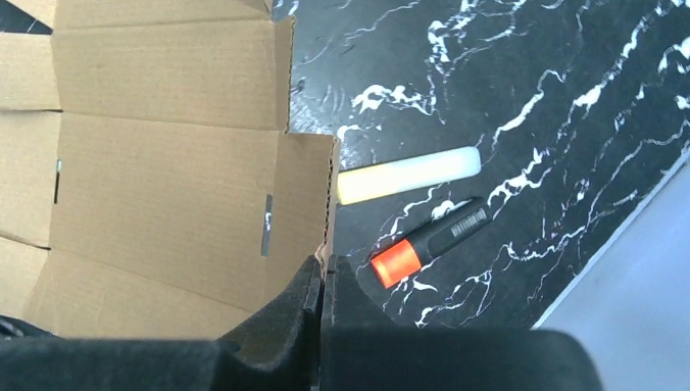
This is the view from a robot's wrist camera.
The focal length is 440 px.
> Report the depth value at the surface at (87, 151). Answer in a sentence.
I'd say 0.268 meters.
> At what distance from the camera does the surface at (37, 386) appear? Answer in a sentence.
It's roughly 0.030 meters from the lens.
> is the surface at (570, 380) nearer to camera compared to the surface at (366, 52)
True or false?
True
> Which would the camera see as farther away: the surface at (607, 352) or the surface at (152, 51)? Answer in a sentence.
The surface at (607, 352) is deeper.
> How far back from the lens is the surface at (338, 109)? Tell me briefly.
Around 0.333 meters.
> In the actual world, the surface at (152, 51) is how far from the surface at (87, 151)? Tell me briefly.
Approximately 0.082 meters.
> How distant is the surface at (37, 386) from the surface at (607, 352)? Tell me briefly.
Best guess: 0.426 meters.
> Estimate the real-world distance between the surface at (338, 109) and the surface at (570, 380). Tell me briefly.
Roughly 0.313 meters in a straight line.
